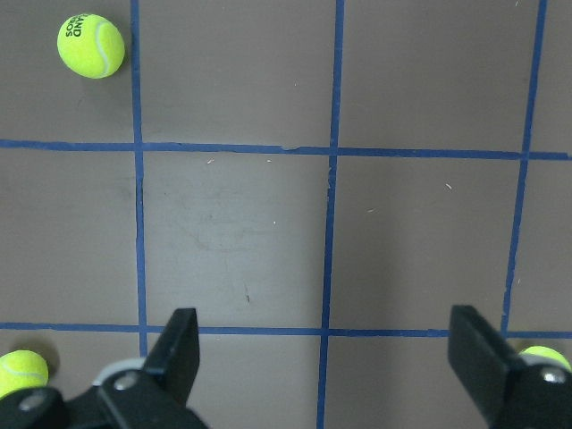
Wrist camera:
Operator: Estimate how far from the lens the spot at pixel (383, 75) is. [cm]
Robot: 50.3
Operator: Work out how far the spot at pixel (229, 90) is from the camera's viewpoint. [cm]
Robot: 50.2
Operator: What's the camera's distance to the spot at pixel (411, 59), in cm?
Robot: 50.1
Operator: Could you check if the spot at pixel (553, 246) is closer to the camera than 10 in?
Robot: no
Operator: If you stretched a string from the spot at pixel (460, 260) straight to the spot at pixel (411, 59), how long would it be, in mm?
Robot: 261
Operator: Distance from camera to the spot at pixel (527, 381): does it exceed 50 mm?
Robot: yes
